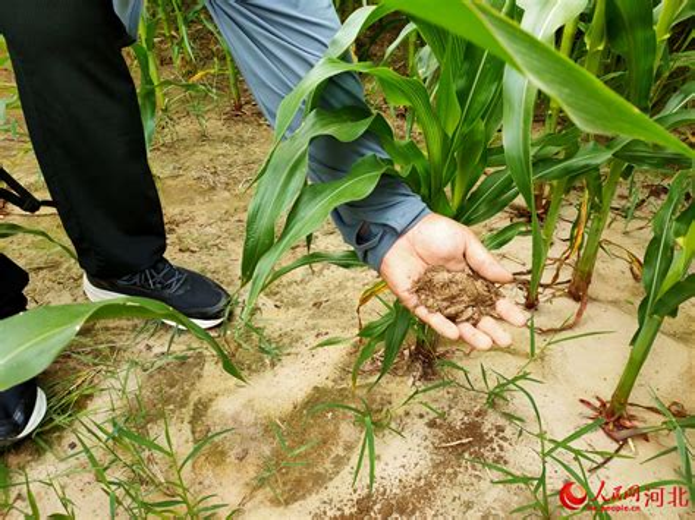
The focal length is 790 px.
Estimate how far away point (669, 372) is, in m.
1.15
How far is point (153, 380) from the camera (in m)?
1.20
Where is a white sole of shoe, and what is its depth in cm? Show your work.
Pixel: (112, 295)
Edge pixels: (82, 287), (219, 324)
Size in the image = √((219 − 82)² + (324 − 287)²) = 142 px
Real size ≈ 23.6 cm
Distance from the camera = focal length × real size ÷ size in the image = 790 × 23.6 ÷ 142 = 131.3 cm
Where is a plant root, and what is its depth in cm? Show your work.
Pixel: (613, 421)
Edge pixels: (581, 399), (648, 440)
Size in the image = √((648 − 581)² + (440 − 399)²) = 79 px
Real size ≈ 10.7 cm
Distance from the camera = focal length × real size ÷ size in the image = 790 × 10.7 ÷ 79 = 107.0 cm
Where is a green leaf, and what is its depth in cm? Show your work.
Pixel: (292, 176)
Edge pixels: (242, 279), (346, 109)
Size in the image = √((346 − 242)² + (279 − 109)²) = 199 px
Real size ≈ 23.2 cm
Distance from the camera = focal length × real size ÷ size in the image = 790 × 23.2 ÷ 199 = 92.1 cm
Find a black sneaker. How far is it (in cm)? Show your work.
Pixel: (167, 292)
Edge pixels: (85, 277), (229, 301)
Size in the image = √((229 − 85)² + (301 − 277)²) = 146 px
Real size ≈ 23.9 cm
Distance from the camera = focal length × real size ÷ size in the image = 790 × 23.9 ÷ 146 = 129.3 cm
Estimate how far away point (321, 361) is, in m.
1.21
